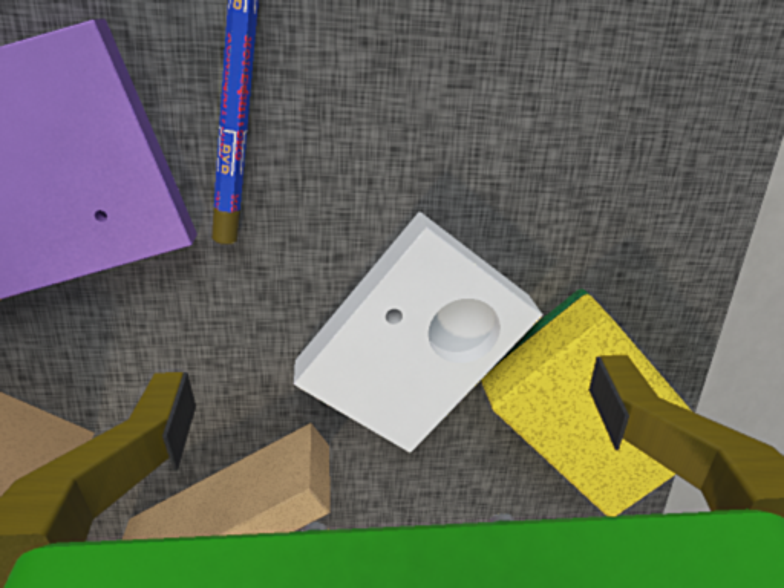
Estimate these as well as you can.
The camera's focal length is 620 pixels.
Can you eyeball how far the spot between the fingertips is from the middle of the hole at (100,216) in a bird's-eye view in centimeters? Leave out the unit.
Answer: 11
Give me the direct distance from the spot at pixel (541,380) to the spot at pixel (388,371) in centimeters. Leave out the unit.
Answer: 7
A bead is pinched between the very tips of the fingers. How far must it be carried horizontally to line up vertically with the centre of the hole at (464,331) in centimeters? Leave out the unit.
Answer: 6
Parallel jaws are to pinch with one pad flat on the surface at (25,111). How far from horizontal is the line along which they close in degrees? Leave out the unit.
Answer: 90
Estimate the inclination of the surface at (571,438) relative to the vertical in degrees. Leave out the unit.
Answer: 90
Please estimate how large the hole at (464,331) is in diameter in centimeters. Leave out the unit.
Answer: 3
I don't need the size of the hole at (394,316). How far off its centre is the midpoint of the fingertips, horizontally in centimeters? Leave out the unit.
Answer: 4
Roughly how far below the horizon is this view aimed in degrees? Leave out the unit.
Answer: 64
